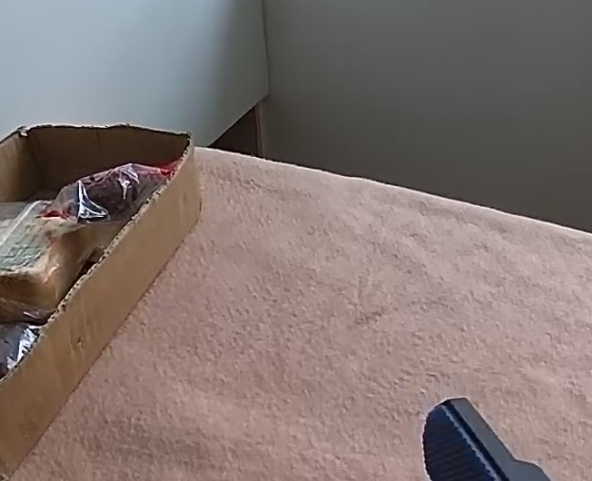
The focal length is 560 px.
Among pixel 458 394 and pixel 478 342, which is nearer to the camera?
pixel 458 394

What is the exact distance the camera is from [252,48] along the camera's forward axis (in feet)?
2.697

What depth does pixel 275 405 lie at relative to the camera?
0.276 meters

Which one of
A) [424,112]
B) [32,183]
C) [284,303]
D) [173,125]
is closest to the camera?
[284,303]

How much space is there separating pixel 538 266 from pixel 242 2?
59.4 cm

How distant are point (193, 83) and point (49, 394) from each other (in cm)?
52.9

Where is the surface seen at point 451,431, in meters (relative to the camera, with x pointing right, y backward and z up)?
(0.031, -0.101, -0.036)

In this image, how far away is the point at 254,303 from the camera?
0.334 m

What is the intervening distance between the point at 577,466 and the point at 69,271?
0.294 meters

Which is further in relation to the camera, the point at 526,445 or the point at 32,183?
the point at 32,183

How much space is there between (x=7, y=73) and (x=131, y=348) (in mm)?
280

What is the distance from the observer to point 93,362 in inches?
11.57

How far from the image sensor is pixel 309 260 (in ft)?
1.193

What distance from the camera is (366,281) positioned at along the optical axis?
34.7 cm

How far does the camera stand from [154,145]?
39.0cm

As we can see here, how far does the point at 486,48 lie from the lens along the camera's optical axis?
0.721m

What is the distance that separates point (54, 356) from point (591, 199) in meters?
0.784

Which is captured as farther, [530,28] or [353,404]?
[530,28]

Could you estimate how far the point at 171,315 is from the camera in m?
0.326

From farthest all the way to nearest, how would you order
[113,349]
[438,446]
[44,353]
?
[113,349]
[44,353]
[438,446]

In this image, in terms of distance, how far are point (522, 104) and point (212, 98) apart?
17.40 inches

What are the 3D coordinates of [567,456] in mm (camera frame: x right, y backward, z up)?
(140, -242, -105)

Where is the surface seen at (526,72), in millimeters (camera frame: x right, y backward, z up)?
(330, -714, 230)
